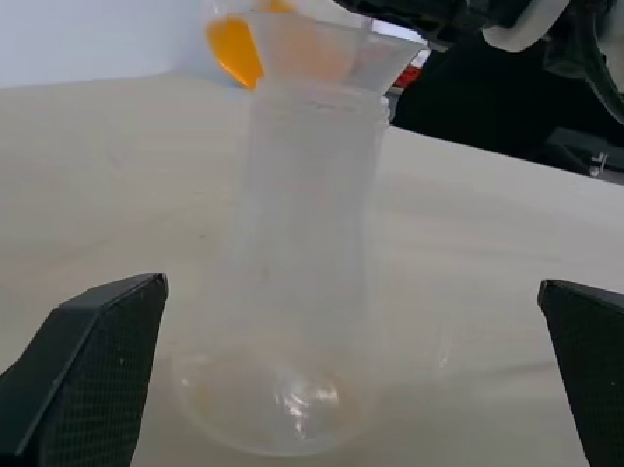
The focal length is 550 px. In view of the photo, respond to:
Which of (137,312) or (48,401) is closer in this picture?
(48,401)

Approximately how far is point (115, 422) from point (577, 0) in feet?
0.709

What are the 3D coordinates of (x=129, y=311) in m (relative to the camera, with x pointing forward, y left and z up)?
(0.084, 0.028, -0.012)

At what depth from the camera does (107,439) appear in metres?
0.073

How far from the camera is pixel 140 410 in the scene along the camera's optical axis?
8.9cm

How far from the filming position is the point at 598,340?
0.270ft

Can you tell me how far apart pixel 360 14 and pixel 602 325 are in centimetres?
17.8

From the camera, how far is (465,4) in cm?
21.6

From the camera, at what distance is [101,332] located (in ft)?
0.236

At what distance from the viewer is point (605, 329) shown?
81 millimetres

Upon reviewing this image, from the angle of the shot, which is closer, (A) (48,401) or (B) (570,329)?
(A) (48,401)

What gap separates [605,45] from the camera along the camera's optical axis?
247 mm

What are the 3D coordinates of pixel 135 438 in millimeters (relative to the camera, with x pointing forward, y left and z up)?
(85, 28, -32)

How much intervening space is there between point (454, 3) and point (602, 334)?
0.567 ft

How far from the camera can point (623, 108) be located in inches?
9.00

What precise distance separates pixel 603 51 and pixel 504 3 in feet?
0.214

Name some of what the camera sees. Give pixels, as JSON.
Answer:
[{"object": "bottle", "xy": [290, 301]}, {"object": "funnel", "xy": [322, 52]}]
